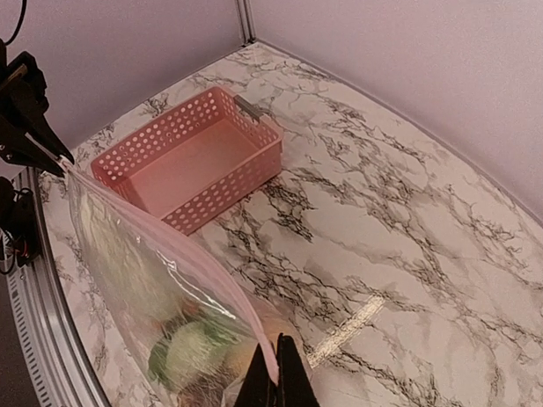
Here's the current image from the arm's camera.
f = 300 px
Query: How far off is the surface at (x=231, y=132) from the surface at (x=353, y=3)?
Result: 14.1in.
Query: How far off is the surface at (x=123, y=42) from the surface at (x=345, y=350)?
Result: 31.0in.
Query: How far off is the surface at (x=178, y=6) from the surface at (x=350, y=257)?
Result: 28.2in.
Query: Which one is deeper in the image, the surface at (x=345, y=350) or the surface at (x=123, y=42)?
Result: The surface at (x=123, y=42).
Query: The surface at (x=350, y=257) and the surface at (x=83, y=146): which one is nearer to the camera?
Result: The surface at (x=350, y=257).
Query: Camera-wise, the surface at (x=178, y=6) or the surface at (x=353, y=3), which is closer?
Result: The surface at (x=353, y=3).
